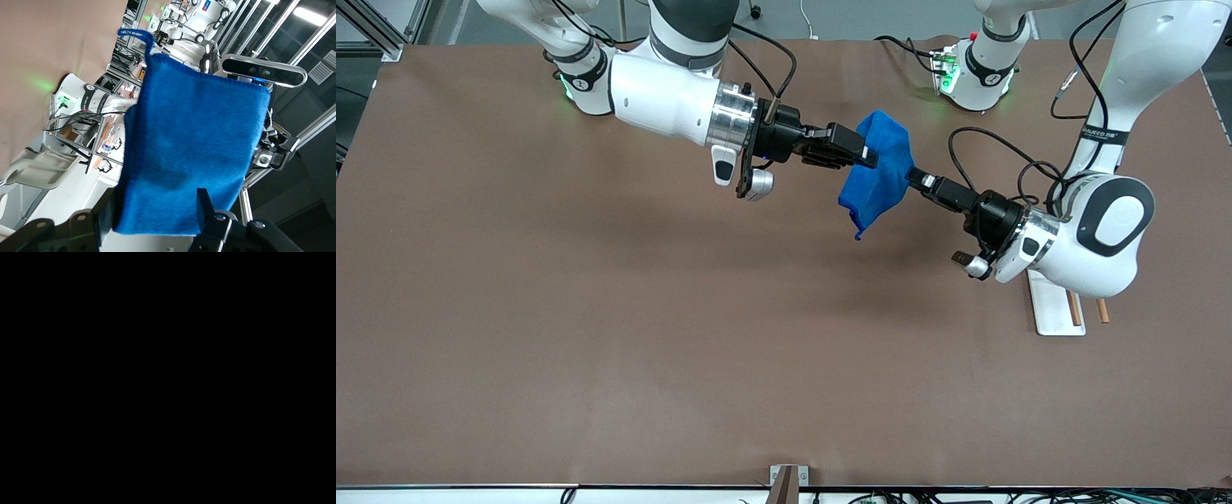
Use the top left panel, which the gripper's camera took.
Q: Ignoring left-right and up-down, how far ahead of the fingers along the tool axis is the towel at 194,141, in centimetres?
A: 1.5
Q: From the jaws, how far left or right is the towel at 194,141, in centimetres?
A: 3.2 to the right
